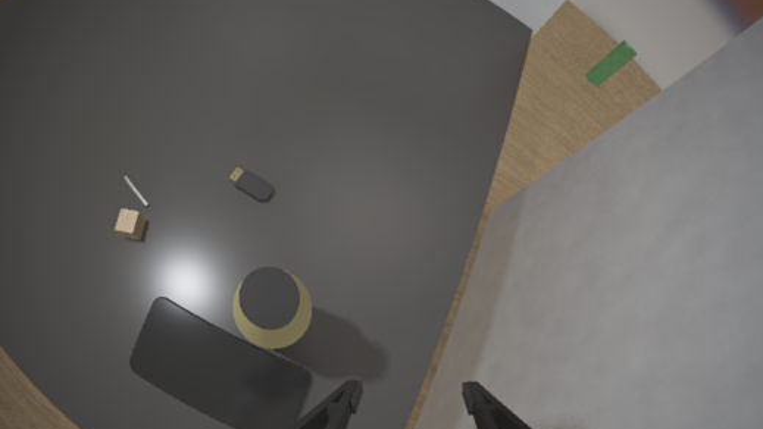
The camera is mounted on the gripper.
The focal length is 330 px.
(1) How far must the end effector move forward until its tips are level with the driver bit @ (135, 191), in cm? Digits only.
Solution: 12.0
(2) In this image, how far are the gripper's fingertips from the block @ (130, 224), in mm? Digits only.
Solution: 283
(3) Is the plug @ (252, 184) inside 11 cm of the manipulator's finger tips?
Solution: No
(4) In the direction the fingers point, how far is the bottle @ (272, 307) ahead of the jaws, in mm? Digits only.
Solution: 19
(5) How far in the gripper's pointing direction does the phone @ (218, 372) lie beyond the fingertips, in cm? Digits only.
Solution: 10.7
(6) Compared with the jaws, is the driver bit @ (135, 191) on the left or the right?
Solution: left
